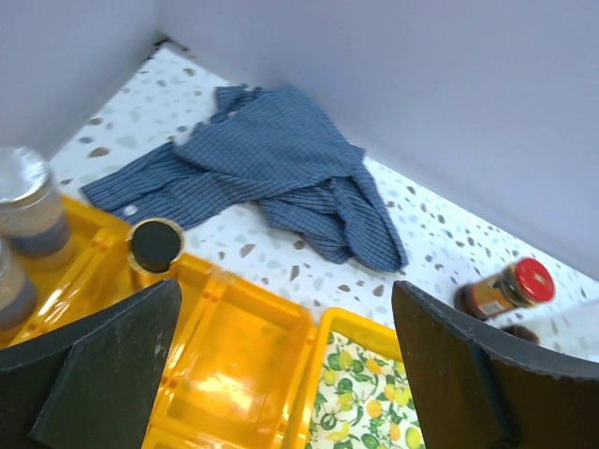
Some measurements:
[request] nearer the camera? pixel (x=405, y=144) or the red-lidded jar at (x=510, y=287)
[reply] The red-lidded jar at (x=510, y=287) is nearer the lens.
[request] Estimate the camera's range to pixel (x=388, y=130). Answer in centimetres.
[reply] The camera is 66.9 cm from pixel (x=388, y=130).
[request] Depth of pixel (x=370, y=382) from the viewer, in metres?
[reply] Estimated at 0.461 m.
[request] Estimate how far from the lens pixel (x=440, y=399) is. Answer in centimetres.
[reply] Around 9.7 cm.
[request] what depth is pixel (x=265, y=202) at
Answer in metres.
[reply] It's 0.513 m away.
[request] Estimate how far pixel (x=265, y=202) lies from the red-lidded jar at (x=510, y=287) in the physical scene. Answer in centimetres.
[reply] 36.0 cm
